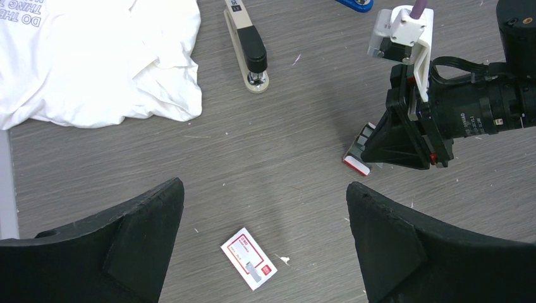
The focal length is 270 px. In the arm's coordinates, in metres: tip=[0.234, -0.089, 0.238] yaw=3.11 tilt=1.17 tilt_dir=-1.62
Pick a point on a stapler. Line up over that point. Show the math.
Stapler: at (250, 50)
Spot straight below the gripper: (259, 215)
Gap right in the image ≈ -0.013 m
Gap up in the image ≈ 0.202 m
Image right, in the arm's axes = (cos(yaw), sin(yaw)) = (cos(3.11), sin(3.11)) = (-1.000, 0.032)
Image up, in the arm's axes = (-sin(yaw), cos(yaw)) = (-0.032, -1.000)
Move = gap right · image right + gap up · image up = -0.013 · (-1.000, 0.032) + 0.202 · (-0.032, -1.000) = (0.007, -0.202) m
Target = tip + move = (0.234, -0.089) + (0.007, -0.202) = (0.241, -0.291) m
Distance to move = √(0.007² + (-0.202)²) = 0.202 m
Already lined up (within 0.02 m)? 0.202 ≥ 0.02, so no
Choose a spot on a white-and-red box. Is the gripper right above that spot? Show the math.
White-and-red box: at (250, 260)
Spot straight below the gripper: (259, 215)
Gap right in the image ≈ -0.011 m
Gap up in the image ≈ -0.055 m
Image right, in the arm's axes = (cos(yaw), sin(yaw)) = (cos(3.11), sin(3.11)) = (-1.000, 0.032)
Image up, in the arm's axes = (-sin(yaw), cos(yaw)) = (-0.032, -1.000)
Move = gap right · image right + gap up · image up = -0.011 · (-1.000, 0.032) + (-0.055) · (-0.032, -1.000) = (0.013, 0.055) m
Target = tip + move = (0.234, -0.089) + (0.013, 0.055) = (0.247, -0.034) m
Distance to move = √(0.013² + 0.055²) = 0.057 m
Lined up (within 0.02 m)? 0.057 ≥ 0.02, so no
